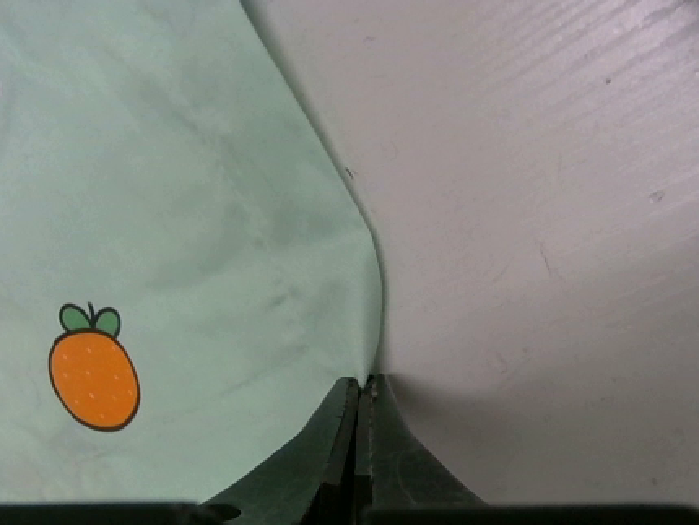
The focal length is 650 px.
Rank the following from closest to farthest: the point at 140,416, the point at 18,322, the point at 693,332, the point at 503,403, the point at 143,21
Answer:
the point at 693,332
the point at 503,403
the point at 143,21
the point at 140,416
the point at 18,322

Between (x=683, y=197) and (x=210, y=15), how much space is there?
109 mm

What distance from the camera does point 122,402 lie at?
19.4 cm

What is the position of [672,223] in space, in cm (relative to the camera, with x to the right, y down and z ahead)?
(5.8, -0.7, 11.3)

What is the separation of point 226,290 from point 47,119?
0.07 meters

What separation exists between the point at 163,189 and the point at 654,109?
0.12m

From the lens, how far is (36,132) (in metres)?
0.19

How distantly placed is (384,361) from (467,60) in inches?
2.64

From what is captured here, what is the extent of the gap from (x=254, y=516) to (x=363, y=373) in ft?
0.26

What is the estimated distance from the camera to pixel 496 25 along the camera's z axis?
12.3cm

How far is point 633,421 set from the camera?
12.2cm

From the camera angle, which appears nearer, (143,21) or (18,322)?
(143,21)

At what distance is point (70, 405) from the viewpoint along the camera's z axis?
207mm

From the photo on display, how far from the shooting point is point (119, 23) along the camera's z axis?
16.7 centimetres

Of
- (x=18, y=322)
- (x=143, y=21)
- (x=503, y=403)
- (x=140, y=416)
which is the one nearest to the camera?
(x=503, y=403)

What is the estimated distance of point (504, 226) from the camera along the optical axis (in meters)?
0.13

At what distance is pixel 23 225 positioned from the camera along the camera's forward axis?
7.89 inches

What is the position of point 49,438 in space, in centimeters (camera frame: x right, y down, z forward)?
(-10.1, 5.9, 21.6)

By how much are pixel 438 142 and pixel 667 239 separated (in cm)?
4.8

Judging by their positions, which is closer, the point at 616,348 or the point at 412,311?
the point at 616,348

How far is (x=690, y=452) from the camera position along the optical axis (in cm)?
11.8

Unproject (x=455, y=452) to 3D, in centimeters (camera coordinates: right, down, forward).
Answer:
(2.4, 4.3, 14.2)

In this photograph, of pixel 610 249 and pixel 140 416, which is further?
pixel 140 416
